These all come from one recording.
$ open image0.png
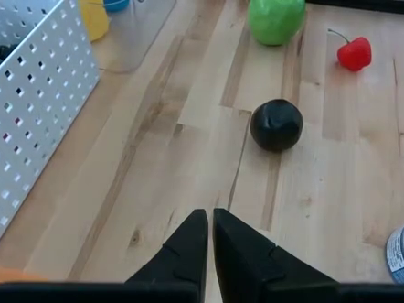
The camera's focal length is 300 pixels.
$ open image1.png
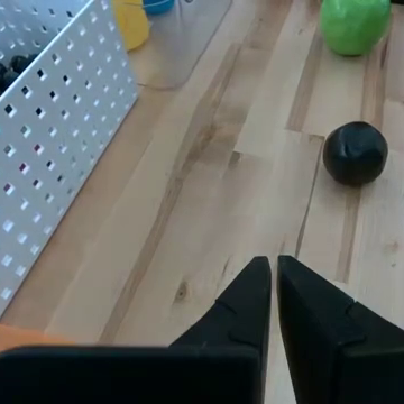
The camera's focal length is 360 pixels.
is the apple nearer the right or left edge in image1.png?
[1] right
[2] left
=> 1
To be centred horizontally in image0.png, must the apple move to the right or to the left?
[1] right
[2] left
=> 2
